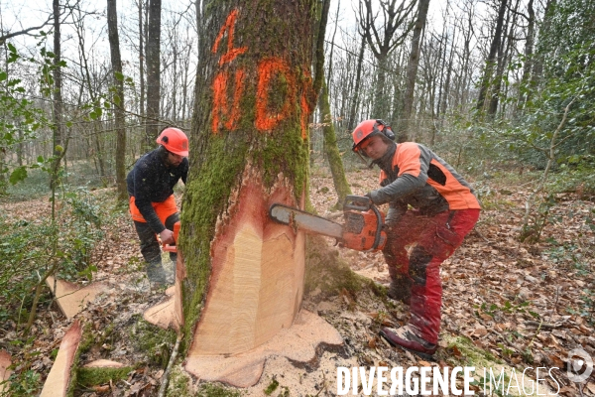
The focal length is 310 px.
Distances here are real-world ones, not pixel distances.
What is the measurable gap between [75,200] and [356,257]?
4.23 m

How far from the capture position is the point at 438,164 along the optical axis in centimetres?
261

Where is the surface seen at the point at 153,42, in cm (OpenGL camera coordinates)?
(-389, 422, -845)

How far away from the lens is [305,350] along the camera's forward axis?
5.86 feet

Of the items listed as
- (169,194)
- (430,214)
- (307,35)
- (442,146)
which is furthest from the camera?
(442,146)

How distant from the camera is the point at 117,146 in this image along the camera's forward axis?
26.7ft

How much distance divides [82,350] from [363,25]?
16193mm

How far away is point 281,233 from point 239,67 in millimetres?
906

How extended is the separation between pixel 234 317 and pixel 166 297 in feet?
3.07

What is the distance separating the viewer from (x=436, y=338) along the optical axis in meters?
2.24

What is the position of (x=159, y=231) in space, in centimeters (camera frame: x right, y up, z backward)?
(-139, -33, -315)

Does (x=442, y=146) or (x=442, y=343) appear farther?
(x=442, y=146)

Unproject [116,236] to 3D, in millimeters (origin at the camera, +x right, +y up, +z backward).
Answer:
(-3314, -699, -5730)

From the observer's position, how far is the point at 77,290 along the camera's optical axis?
3139 mm

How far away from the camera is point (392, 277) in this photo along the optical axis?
9.62 feet

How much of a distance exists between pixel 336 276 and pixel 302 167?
1.13 m

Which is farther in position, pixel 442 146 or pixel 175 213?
pixel 442 146

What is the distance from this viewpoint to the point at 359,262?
15.3ft

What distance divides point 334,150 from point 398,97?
9.43m

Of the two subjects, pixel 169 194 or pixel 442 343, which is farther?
pixel 169 194

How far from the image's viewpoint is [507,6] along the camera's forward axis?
13930 mm

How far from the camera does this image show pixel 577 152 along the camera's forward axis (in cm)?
705

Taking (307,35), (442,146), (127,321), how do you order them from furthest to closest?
(442,146), (127,321), (307,35)
